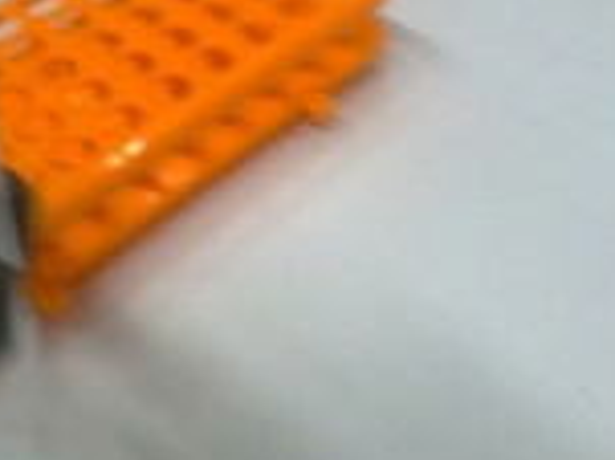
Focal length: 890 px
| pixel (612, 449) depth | 27.8 centimeters |
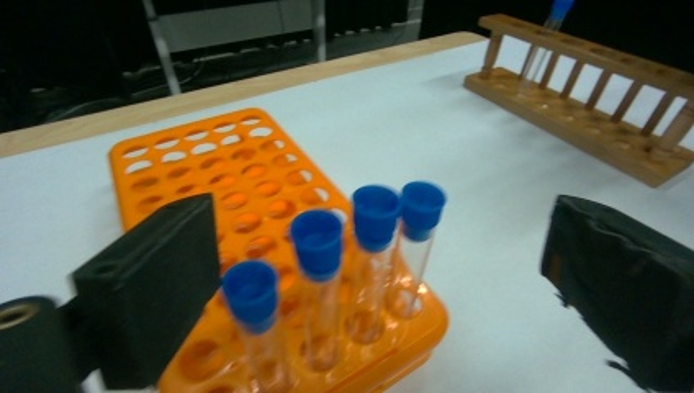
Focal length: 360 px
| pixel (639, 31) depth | 82.4 centimeters |
